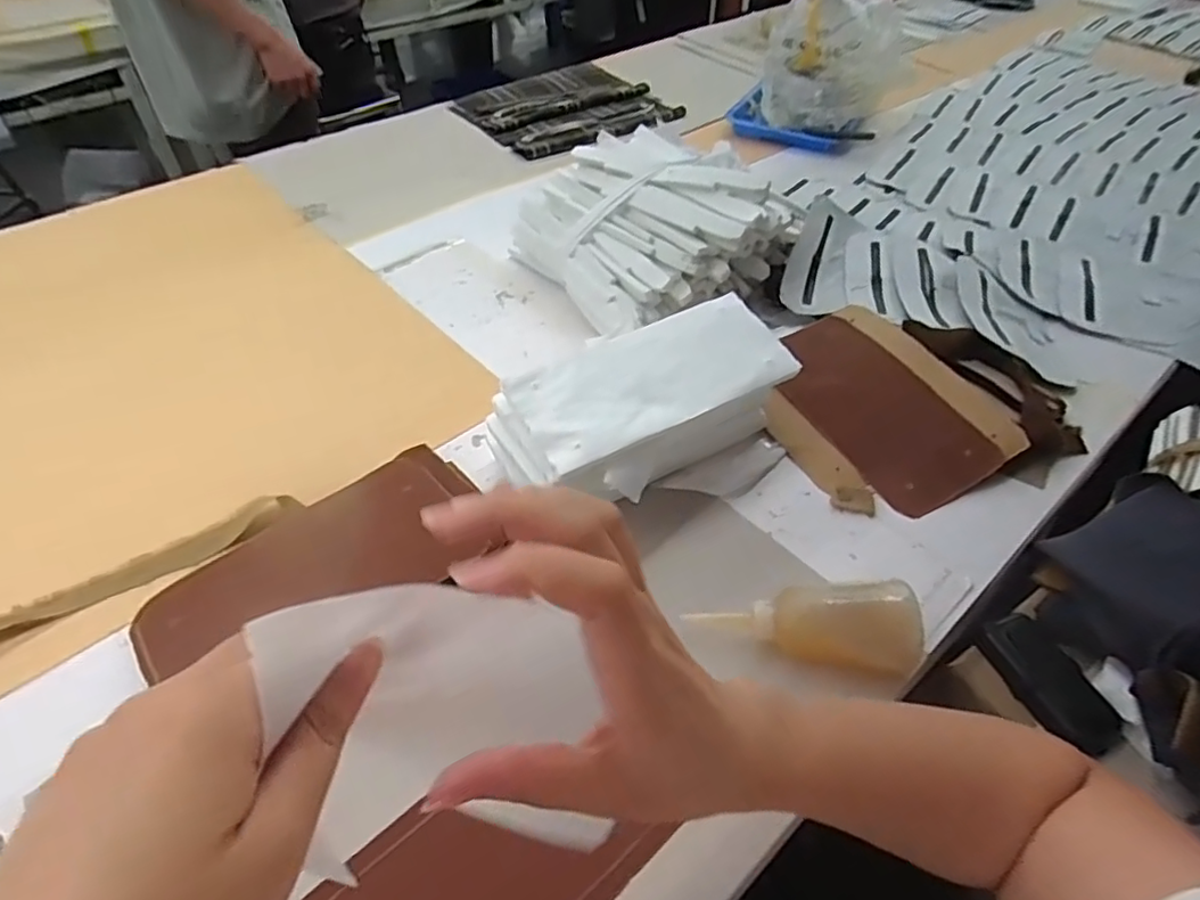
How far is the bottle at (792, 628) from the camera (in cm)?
50.5
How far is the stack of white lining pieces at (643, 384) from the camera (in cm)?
62.6
